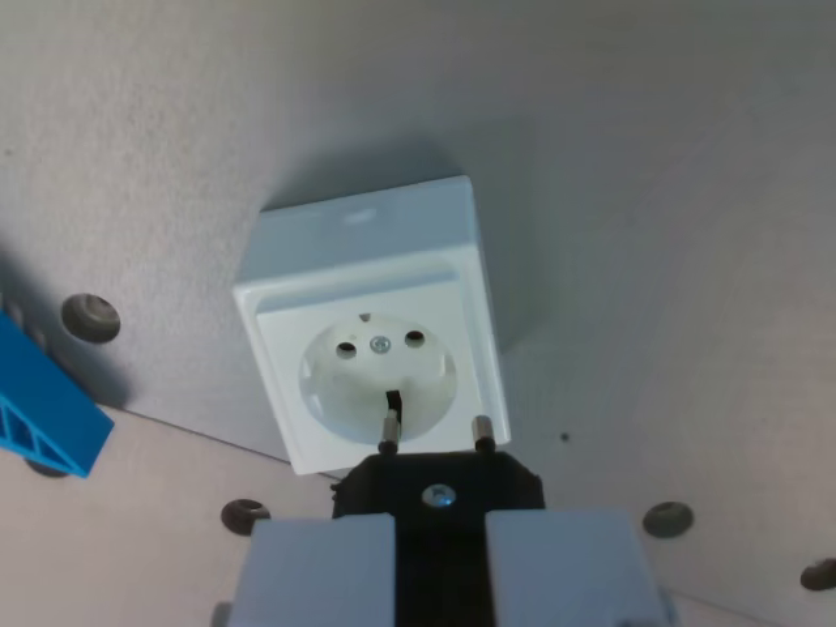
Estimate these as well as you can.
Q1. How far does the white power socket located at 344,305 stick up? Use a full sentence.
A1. The white power socket located at 344,305 stands 4.9 centimeters high.

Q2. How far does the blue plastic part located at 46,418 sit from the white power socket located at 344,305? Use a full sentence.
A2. From the white power socket located at 344,305 to the blue plastic part located at 46,418 it is 10.4 centimeters.

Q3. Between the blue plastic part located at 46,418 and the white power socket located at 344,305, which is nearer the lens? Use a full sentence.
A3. In the comparison between the white power socket located at 344,305 and the blue plastic part located at 46,418, the closer to the camera is the white power socket.

